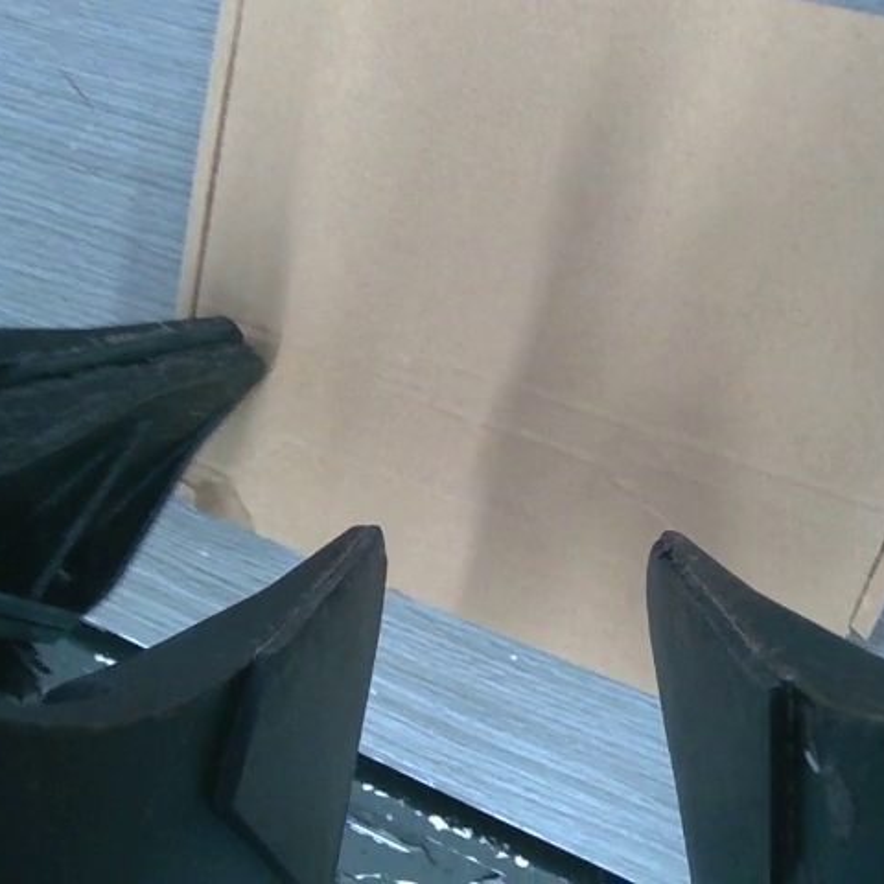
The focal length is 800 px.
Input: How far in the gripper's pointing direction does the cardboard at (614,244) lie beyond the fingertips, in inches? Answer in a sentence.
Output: The forward offset of the cardboard at (614,244) from the gripper's fingertips along the approach axis is 2.9 inches.
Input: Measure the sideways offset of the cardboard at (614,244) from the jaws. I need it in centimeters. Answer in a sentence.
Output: The lateral offset of the cardboard at (614,244) from the gripper fingertips is 2.4 centimeters to the right.
